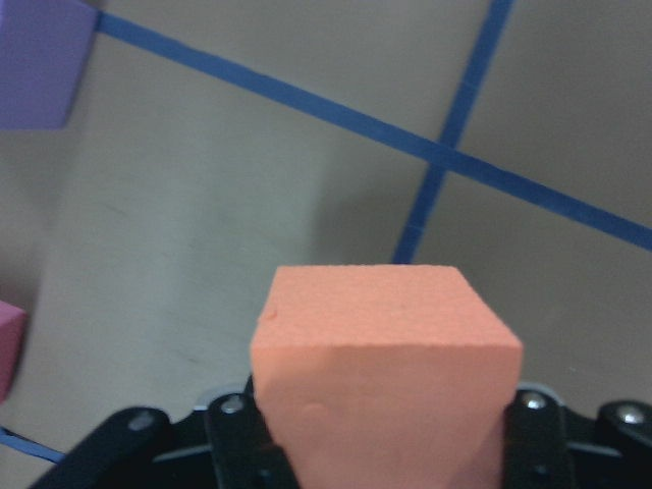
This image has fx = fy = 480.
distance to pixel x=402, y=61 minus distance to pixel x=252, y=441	13.7 cm
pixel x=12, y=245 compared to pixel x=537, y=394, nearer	pixel x=537, y=394
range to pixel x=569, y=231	24.0 cm
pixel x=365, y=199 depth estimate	24.0 cm
